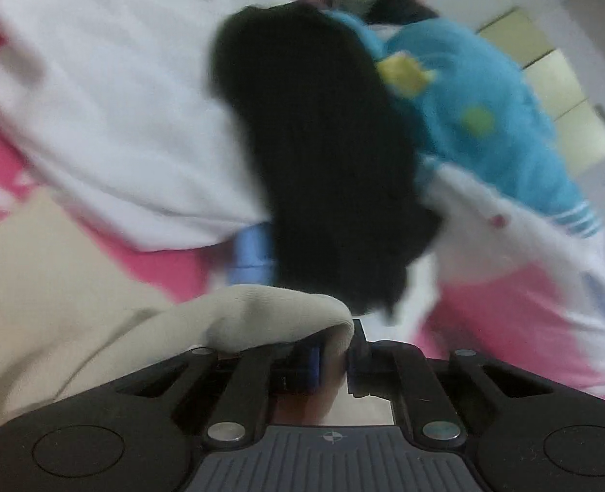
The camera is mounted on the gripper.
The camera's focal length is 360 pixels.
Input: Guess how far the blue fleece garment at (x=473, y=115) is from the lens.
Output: 457 mm
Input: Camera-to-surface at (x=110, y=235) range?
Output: 159 mm
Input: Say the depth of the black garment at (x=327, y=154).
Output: 235 mm
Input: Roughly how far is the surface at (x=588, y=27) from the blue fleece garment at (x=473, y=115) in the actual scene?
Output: 2494 mm
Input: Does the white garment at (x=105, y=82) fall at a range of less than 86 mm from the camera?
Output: no
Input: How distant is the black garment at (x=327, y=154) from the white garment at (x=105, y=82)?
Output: 147 mm
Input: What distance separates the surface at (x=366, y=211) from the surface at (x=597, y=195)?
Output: 2455 mm
